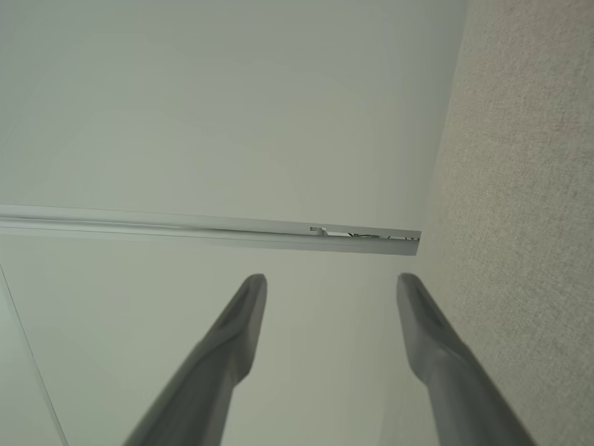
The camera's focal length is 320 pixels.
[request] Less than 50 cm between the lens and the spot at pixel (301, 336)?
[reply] No
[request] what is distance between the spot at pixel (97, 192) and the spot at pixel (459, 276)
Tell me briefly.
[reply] ~75.2 cm
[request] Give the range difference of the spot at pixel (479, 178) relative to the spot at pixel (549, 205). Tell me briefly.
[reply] Approximately 9.1 cm.
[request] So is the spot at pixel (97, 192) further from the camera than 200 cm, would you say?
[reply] No
